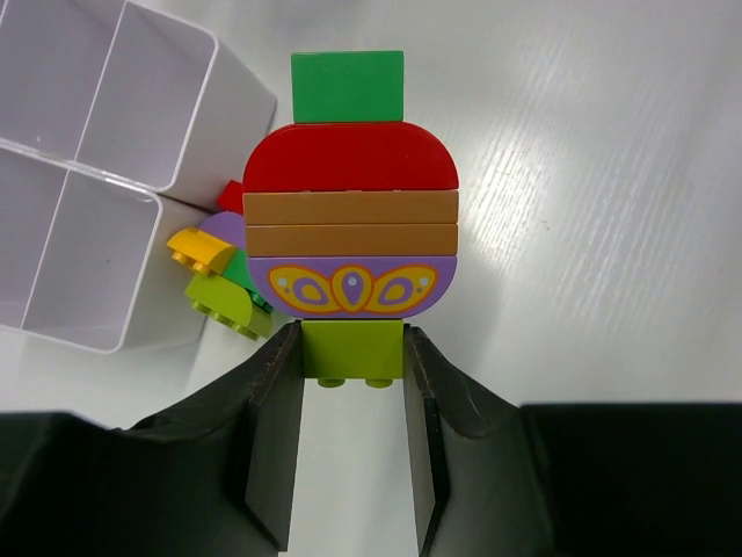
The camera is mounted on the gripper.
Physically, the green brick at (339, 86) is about 3 centimetres in length.
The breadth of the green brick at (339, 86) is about 2 centimetres.
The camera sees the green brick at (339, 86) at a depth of 13 centimetres.
